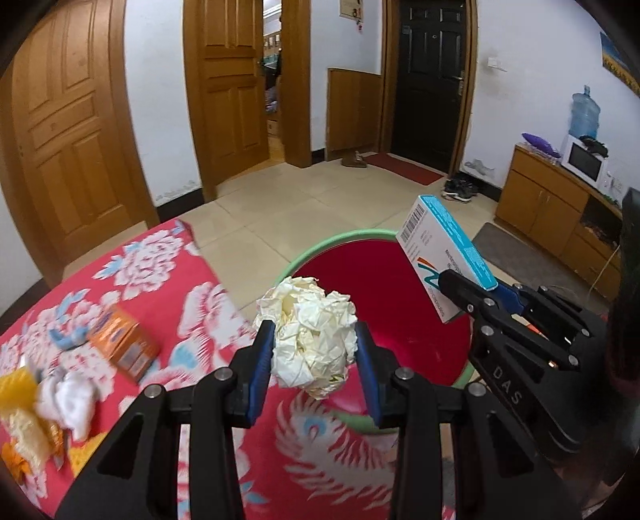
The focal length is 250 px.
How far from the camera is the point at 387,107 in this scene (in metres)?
2.053

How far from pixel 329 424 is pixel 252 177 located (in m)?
1.970

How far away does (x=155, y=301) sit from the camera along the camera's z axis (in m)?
0.222

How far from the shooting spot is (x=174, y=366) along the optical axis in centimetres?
17.0

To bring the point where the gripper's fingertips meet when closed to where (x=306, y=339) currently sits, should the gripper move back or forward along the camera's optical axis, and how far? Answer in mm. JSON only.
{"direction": "back", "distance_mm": 33}

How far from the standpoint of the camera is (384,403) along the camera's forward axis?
6.7 cm

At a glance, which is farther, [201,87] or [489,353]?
[201,87]

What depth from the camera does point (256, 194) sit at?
1.616 m

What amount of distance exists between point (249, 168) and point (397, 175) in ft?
4.198

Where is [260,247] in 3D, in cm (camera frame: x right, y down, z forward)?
(-27.9, -8.6, 118.5)

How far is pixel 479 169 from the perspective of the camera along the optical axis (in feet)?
5.480

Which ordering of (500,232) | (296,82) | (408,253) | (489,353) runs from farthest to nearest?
(296,82), (500,232), (408,253), (489,353)

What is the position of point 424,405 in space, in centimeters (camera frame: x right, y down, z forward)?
(3.2, 4.2, 6.0)

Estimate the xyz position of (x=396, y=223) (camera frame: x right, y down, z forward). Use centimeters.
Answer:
(44.8, -23.0, 133.2)

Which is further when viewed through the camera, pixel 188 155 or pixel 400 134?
pixel 400 134

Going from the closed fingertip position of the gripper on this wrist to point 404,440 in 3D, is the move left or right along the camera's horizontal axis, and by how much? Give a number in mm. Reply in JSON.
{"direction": "right", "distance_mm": 23}

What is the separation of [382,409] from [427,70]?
2.627 m

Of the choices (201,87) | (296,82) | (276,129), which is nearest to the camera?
(201,87)

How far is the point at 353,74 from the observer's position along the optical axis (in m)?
1.656

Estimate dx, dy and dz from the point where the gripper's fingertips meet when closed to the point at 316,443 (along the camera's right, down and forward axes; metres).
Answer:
(0.000, 0.084, 0.001)

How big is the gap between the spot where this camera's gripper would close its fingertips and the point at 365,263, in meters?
0.220

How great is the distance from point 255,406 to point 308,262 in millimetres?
249

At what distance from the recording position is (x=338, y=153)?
212.6cm

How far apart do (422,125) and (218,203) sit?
199.9 cm

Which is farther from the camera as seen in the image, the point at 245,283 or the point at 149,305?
the point at 245,283

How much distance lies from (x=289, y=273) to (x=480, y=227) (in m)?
1.522

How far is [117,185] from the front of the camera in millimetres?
1142
